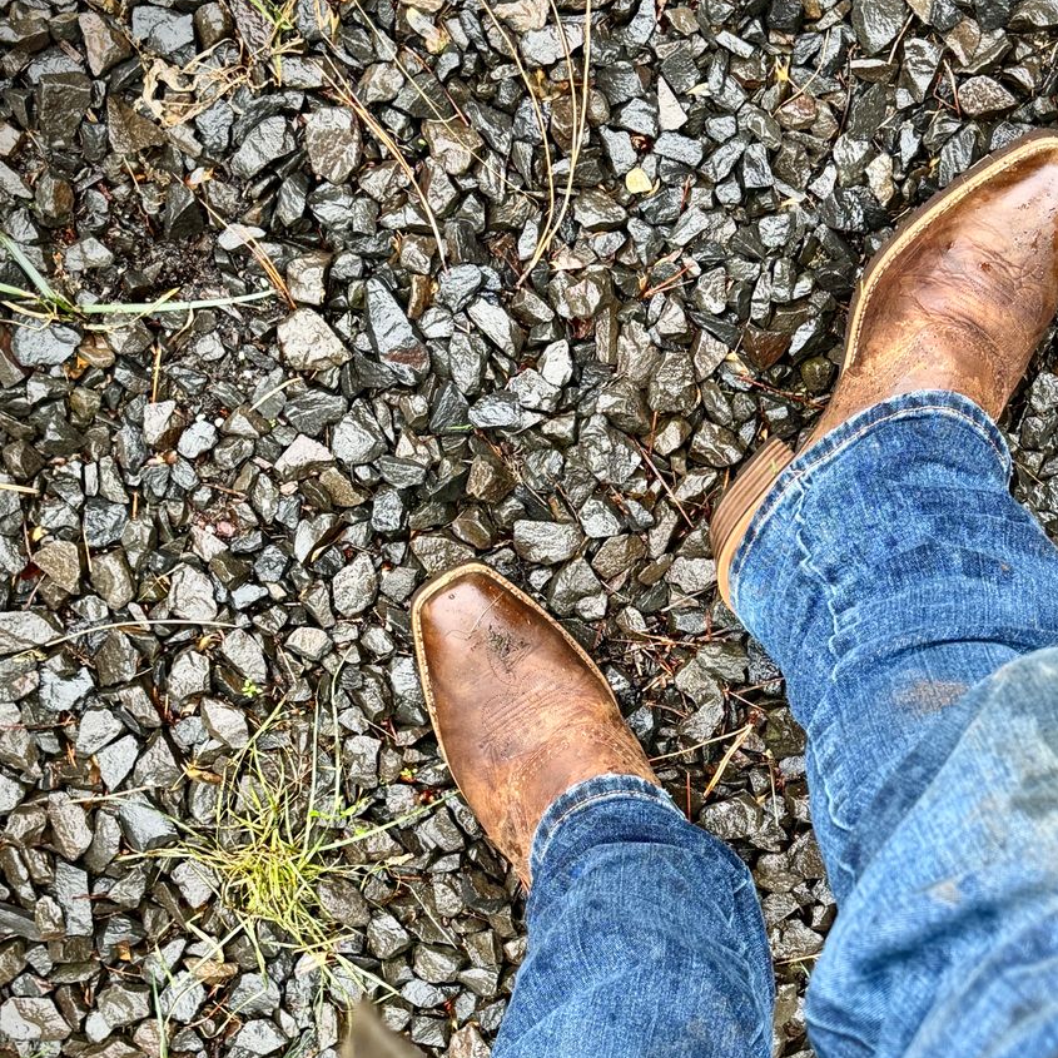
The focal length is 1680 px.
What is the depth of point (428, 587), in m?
0.948
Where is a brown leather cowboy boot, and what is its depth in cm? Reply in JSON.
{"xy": [950, 299], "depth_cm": 91.9}
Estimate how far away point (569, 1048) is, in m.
0.818
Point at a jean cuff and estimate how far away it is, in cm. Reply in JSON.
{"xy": [857, 436], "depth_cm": 90.3}
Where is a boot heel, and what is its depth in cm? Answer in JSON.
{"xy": [744, 506], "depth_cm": 91.6}
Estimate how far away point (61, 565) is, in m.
0.952
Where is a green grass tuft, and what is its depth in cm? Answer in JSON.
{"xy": [281, 840], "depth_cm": 96.4}
